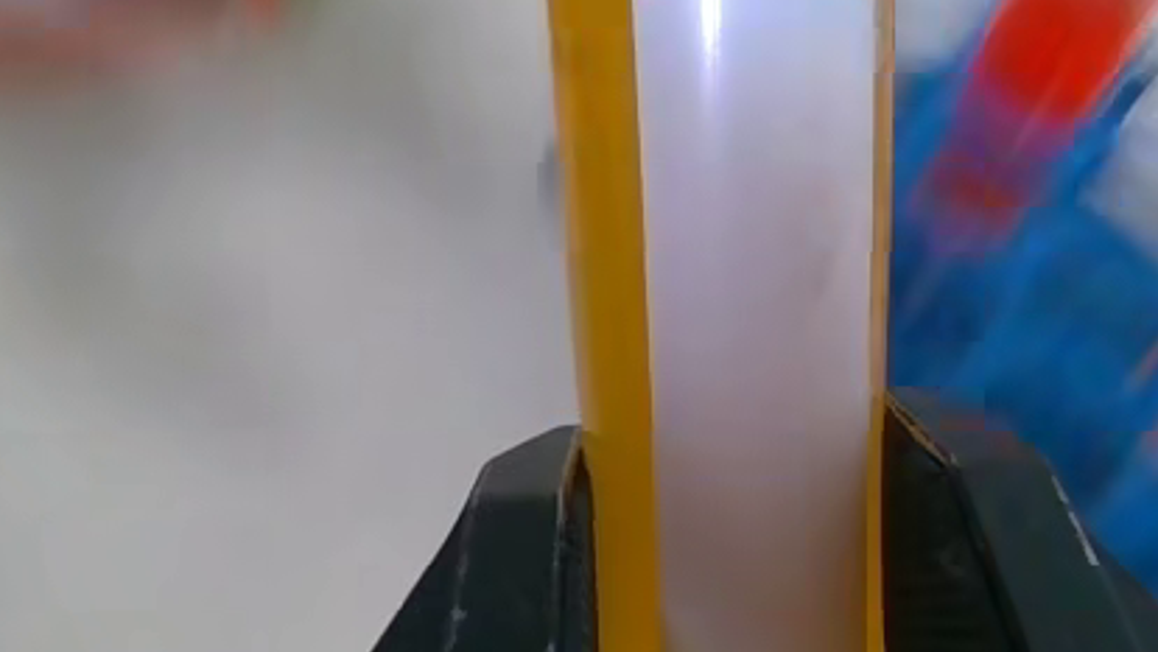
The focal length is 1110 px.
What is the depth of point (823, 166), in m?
0.08
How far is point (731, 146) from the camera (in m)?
0.08
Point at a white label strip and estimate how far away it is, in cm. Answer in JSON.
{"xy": [759, 65], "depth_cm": 7.8}
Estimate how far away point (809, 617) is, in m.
0.09
